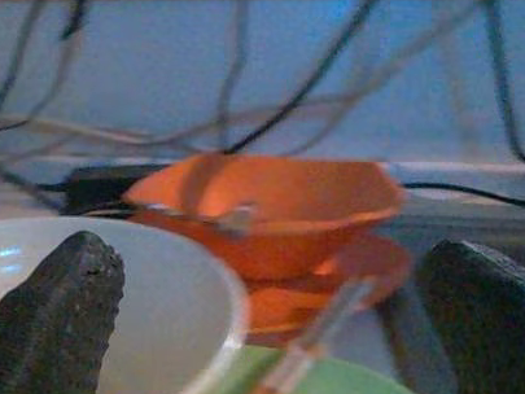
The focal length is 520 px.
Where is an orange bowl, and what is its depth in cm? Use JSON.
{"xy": [200, 184], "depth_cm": 42.9}
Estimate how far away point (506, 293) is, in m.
0.076
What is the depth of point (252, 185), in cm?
43.7
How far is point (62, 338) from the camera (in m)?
0.073
